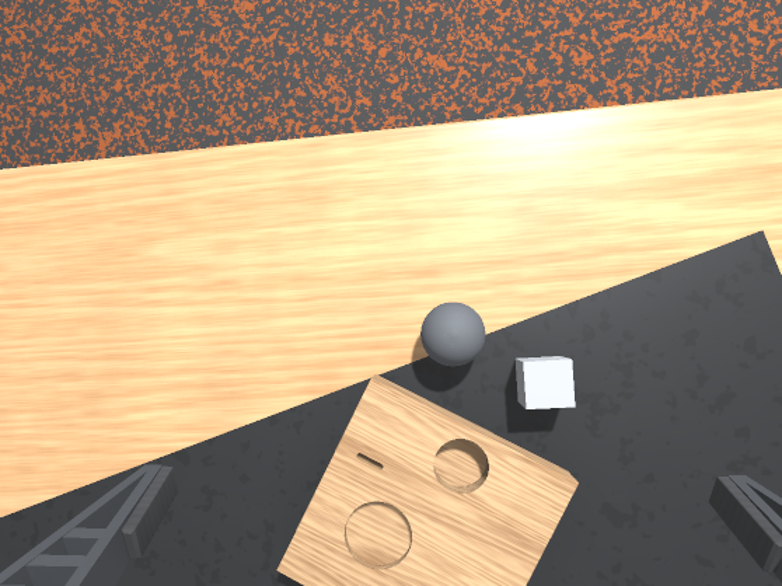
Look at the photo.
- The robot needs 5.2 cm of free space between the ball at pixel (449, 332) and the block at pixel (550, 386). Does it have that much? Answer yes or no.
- No
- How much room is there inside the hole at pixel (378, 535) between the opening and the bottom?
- Approximately 0.6 cm
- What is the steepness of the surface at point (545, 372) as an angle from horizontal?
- Approximately 0 deg
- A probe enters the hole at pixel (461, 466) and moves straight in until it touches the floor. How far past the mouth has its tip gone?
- Approximately 1.5 cm
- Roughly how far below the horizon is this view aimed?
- Approximately 84 deg
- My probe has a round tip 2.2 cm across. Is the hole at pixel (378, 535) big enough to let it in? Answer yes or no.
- Yes
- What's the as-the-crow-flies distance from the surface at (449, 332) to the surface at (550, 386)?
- Approximately 7.0 cm
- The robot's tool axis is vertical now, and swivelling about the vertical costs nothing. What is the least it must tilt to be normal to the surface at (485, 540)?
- Approximately 0 deg
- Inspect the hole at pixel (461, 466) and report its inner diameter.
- Approximately 3.4 cm
